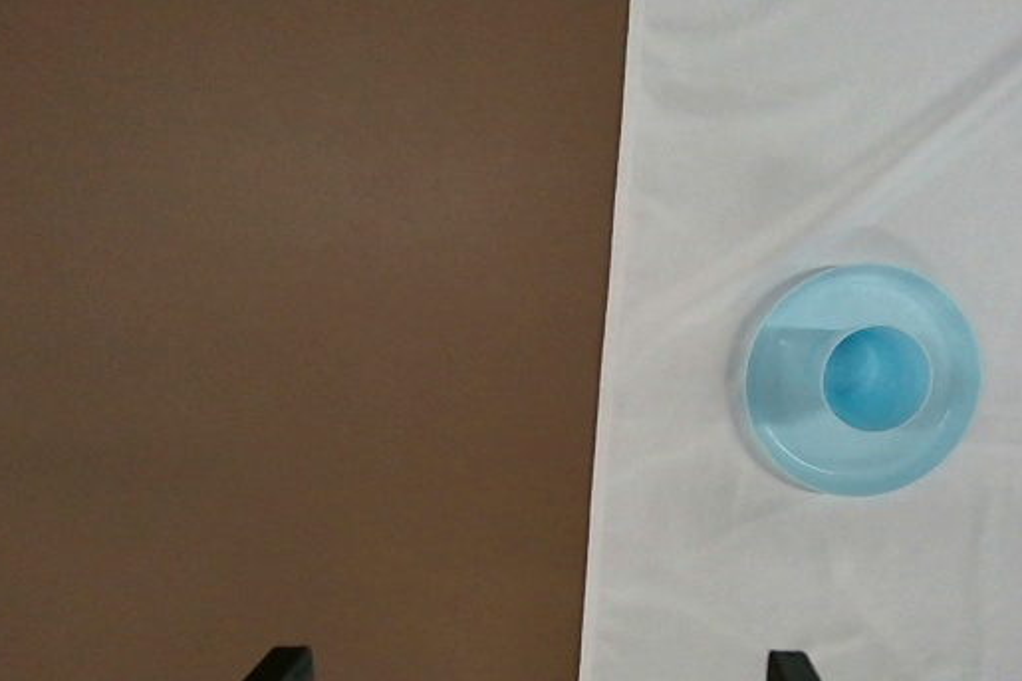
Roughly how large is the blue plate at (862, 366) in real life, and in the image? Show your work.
True size: about 18.6 cm
Opposite edges: (745, 380), (979, 380)
Size in the image = 979 - 745 = 234 px
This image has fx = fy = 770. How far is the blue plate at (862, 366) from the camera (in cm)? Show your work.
Distance from the camera = focal length * true size / size in the image = 770 * 18.6 / 234 = 61.2 cm
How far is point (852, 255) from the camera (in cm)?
59.9
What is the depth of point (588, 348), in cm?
61.6
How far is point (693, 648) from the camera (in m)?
0.658
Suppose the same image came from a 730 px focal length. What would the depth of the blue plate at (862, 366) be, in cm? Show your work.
Distance from the camera = focal length * true size / size in the image = 730 * 18.6 / 234 = 58.0 cm
